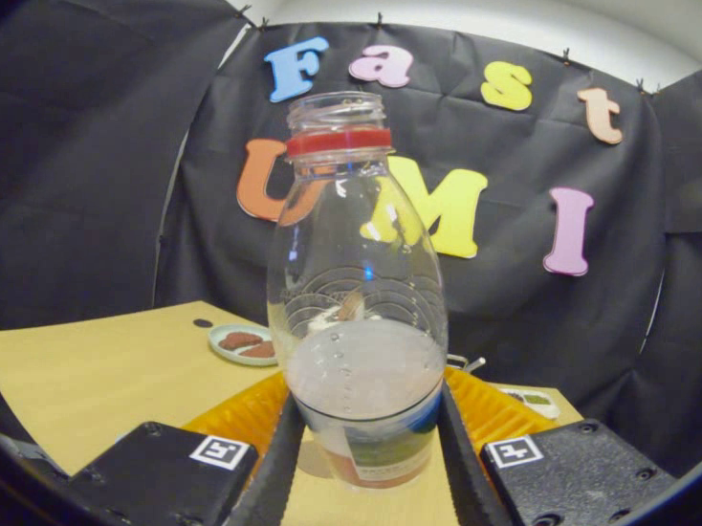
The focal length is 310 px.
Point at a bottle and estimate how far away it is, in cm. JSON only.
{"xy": [353, 273], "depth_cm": 8.7}
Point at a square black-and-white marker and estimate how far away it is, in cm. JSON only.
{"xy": [221, 450], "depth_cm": 6.4}
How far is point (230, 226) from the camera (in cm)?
101.2
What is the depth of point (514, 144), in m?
0.89
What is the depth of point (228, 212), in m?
1.02
